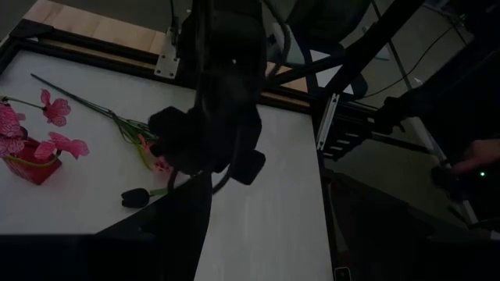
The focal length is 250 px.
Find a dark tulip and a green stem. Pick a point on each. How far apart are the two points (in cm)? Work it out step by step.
Dark tulip: at (136, 196), depth ≈ 44.7 cm
Green stem: at (21, 101), depth ≈ 49.3 cm
Gap in the image plane ≈ 30.5 cm
Depth gap = 49.3 - 44.7 = 4.6 cm
Total distance = √(gap in the image plane² + depth gap²) = √(30.5² + 4.6²) = 30.8 cm
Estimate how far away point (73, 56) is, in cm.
57.3
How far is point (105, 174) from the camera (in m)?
0.48
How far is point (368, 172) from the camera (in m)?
1.77
